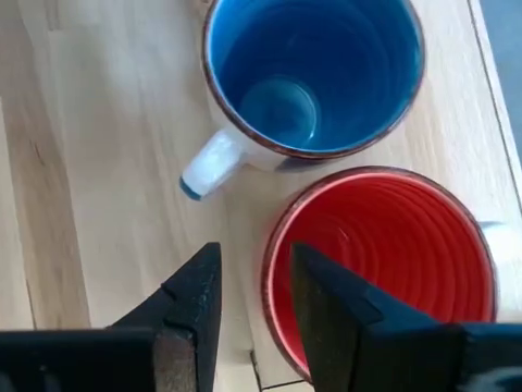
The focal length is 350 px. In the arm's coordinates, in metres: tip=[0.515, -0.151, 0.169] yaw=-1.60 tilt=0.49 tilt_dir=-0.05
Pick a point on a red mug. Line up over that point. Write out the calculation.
Red mug: pixel (411, 239)
Spot straight below the gripper: (236, 248)
Offset right in the picture ≈ 0.082 m
Offset up in the picture ≈ 0.005 m
Picture right, in the arm's axes = (cos(yaw), sin(yaw)) = (cos(-1.60), sin(-1.60)) = (-0.029, -1.000)
Picture up, in the arm's axes = (-sin(yaw), cos(yaw)) = (1.000, -0.029)
Move = offset right · picture right + offset up · picture up = 0.082 · (-0.029, -1.000) + 0.005 · (1.000, -0.029) = (0.003, -0.082) m
New position = tip + move = (0.515, -0.151) + (0.003, -0.082) = (0.518, -0.233) m
Distance to move = √(0.003² + (-0.082)²) = 0.082 m
Lined up before moving (within 0.02 m)? 0.082 ≥ 0.02, so no
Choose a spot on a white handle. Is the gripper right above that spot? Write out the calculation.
White handle: pixel (219, 159)
Spot straight below the gripper: (236, 248)
Offset right in the picture ≈ -0.013 m
Offset up in the picture ≈ 0.039 m
Picture right, in the arm's axes = (cos(yaw), sin(yaw)) = (cos(-1.60), sin(-1.60)) = (-0.029, -1.000)
Picture up, in the arm's axes = (-sin(yaw), cos(yaw)) = (1.000, -0.029)
Move = offset right · picture right + offset up · picture up = -0.013 · (-0.029, -1.000) + 0.039 · (1.000, -0.029) = (0.039, 0.012) m
New position = tip + move = (0.515, -0.151) + (0.039, 0.012) = (0.554, -0.139) m
Distance to move = √(0.039² + 0.012²) = 0.041 m
Lined up (within 0.02 m)? 0.041 ≥ 0.02, so no
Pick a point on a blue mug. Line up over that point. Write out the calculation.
Blue mug: pixel (296, 50)
Spot straight below the gripper: (236, 248)
Offset right in the picture ≈ 0.031 m
Offset up in the picture ≈ 0.114 m
Picture right, in the arm's axes = (cos(yaw), sin(yaw)) = (cos(-1.60), sin(-1.60)) = (-0.029, -1.000)
Picture up, in the arm's axes = (-sin(yaw), cos(yaw)) = (1.000, -0.029)
Move = offset right · picture right + offset up · picture up = 0.031 · (-0.029, -1.000) + 0.114 · (1.000, -0.029) = (0.113, -0.034) m
New position = tip + move = (0.515, -0.151) + (0.113, -0.034) = (0.628, -0.185) m
Distance to move = √(0.113² + (-0.034)²) = 0.118 m
Lined up before moving (within 0.02 m)? 0.118 ≥ 0.02, so no
